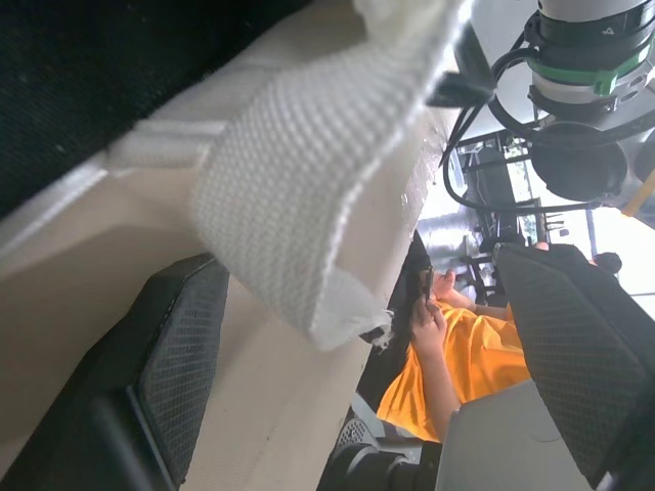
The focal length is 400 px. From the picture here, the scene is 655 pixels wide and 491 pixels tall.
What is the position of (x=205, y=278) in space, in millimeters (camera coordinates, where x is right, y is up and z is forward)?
(-25, -7, 78)

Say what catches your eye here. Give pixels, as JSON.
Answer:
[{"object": "loose strap", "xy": [306, 194]}]

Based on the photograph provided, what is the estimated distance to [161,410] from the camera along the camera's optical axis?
60 millimetres

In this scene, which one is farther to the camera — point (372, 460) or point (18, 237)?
point (372, 460)

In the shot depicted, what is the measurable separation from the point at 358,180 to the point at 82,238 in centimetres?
5.7

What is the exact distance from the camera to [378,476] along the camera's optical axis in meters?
0.277

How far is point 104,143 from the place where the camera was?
0.079 meters

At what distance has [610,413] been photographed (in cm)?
6.2

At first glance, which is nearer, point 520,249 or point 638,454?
point 638,454

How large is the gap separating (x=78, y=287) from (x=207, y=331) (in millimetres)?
26

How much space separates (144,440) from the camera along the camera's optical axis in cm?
5.7

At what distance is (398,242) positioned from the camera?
215mm

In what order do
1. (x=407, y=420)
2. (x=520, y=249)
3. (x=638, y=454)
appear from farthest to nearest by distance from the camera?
(x=407, y=420)
(x=520, y=249)
(x=638, y=454)

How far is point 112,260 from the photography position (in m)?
0.082

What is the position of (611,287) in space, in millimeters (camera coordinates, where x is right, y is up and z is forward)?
(50, -8, 70)

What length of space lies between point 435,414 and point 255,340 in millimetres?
938

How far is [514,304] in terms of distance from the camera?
93 mm
